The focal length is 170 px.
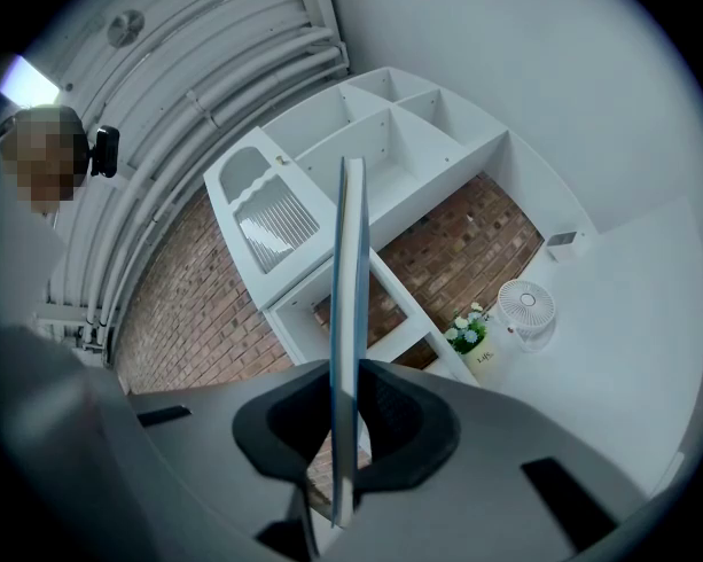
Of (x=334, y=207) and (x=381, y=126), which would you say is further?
(x=381, y=126)

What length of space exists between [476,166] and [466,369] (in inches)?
27.15

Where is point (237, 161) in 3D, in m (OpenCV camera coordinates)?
(-0.418, -0.436, 0.491)

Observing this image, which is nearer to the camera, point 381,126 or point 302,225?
point 302,225

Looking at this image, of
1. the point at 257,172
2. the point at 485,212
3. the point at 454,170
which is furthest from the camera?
the point at 485,212

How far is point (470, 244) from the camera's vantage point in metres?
0.62

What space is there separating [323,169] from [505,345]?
807 millimetres

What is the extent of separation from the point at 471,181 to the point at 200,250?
5.057 ft

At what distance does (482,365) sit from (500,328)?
0.12 metres

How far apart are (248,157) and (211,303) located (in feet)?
2.46

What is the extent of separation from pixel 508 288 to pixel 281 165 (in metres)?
0.71

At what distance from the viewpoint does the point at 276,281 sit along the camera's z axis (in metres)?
0.38

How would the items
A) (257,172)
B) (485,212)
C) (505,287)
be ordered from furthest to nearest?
(485,212) → (257,172) → (505,287)

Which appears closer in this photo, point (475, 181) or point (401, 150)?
point (401, 150)

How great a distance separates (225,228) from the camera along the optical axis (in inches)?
17.12

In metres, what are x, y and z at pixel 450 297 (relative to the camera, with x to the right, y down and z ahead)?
(0.377, 0.065, 0.609)

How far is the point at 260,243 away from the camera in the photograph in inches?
16.22

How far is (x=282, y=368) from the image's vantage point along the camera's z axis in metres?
0.68

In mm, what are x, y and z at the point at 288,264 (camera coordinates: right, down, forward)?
(-144, -38, 382)

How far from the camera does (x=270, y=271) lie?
0.39m

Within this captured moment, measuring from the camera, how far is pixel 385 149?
608 millimetres

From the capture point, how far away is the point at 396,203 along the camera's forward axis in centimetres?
37.8

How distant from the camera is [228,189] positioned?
469 mm
